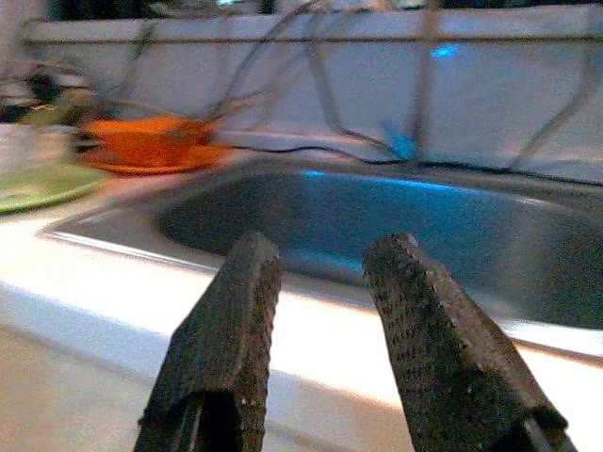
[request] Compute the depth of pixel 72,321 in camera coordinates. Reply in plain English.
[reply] 21.7 centimeters, roughly.
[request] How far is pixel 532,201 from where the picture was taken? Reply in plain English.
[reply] 49.5 centimeters from the camera.
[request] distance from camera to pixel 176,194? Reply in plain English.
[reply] It's about 45.2 centimeters away.
